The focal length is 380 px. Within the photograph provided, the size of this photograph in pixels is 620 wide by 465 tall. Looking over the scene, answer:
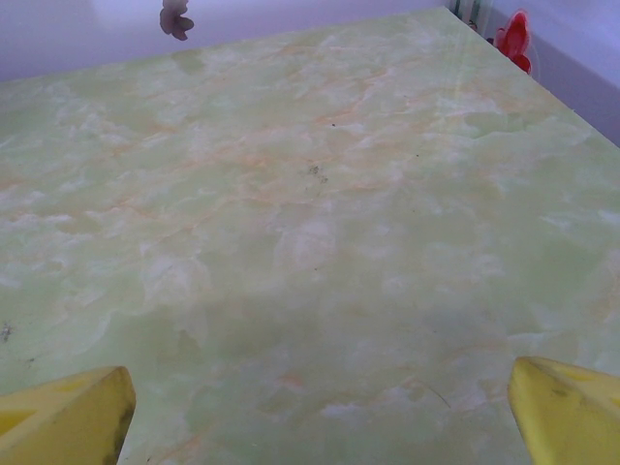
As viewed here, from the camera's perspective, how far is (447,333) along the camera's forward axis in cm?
16.5

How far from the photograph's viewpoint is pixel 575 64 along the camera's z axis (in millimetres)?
326

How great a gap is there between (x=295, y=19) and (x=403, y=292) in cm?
34.5

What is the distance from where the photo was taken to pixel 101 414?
8.2 cm

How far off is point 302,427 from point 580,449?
98 millimetres

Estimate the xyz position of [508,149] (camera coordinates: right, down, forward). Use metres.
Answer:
(0.126, -0.054, 0.242)

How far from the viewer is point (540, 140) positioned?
0.804ft

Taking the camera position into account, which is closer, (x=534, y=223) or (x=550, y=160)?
(x=534, y=223)

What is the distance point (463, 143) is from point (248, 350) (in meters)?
0.188

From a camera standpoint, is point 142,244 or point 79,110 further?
point 79,110

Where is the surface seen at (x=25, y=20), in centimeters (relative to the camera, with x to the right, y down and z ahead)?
(-26.8, -19.8, 35.0)

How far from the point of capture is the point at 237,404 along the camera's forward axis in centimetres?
15.2

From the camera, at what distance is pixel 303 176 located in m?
0.239

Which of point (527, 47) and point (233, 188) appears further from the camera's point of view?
point (527, 47)

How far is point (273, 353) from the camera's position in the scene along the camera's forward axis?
0.542ft

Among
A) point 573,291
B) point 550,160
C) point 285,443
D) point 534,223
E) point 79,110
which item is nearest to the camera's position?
point 285,443

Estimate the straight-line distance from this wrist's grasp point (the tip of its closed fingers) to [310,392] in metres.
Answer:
0.067

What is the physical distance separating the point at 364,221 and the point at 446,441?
0.113 meters

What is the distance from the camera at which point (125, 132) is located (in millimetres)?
288

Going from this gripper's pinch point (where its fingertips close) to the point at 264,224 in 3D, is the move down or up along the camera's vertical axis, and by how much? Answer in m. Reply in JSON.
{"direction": "up", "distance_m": 0.042}

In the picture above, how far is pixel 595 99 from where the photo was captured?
31.1 centimetres

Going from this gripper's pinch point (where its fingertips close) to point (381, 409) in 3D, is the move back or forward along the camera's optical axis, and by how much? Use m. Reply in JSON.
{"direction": "forward", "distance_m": 0.054}

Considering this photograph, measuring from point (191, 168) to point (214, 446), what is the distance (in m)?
0.172

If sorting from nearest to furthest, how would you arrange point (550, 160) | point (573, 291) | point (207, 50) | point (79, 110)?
1. point (573, 291)
2. point (550, 160)
3. point (79, 110)
4. point (207, 50)

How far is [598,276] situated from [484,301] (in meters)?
0.058

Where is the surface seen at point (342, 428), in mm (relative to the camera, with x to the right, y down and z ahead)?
(11, 75, 143)

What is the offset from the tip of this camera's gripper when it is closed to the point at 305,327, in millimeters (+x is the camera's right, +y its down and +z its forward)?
(-5, 7, 79)
